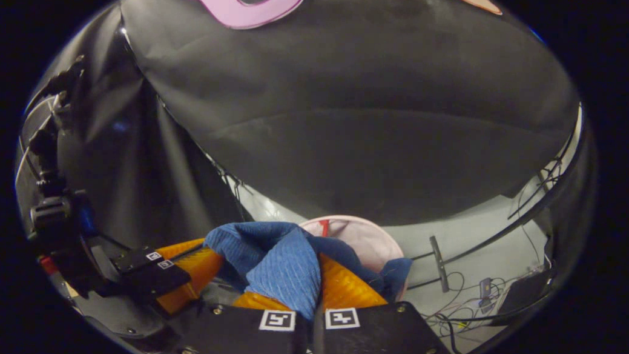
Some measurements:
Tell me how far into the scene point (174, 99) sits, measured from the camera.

46.8 cm

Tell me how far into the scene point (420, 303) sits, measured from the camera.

60.4 cm

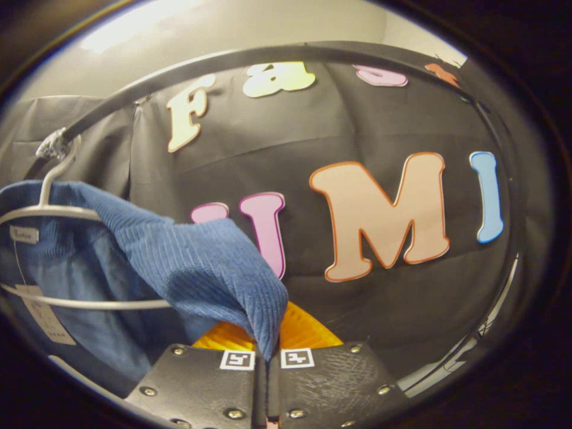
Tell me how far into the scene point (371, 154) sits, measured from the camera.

39.4 cm

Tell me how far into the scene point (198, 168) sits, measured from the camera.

52.4 cm

